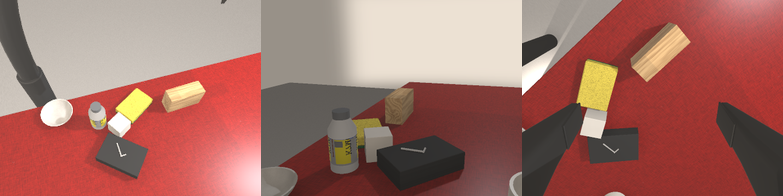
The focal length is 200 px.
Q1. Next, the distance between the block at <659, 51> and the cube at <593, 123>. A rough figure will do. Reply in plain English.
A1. Best guess: 0.23 m.

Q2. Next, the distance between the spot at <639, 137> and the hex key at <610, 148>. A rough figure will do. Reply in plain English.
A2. Best guess: 0.09 m.

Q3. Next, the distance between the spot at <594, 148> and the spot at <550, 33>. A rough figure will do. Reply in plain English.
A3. Best guess: 1.03 m.

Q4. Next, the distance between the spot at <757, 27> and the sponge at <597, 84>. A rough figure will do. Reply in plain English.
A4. Best guess: 0.42 m.

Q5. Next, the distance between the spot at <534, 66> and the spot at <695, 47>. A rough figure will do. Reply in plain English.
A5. Best guess: 1.22 m.

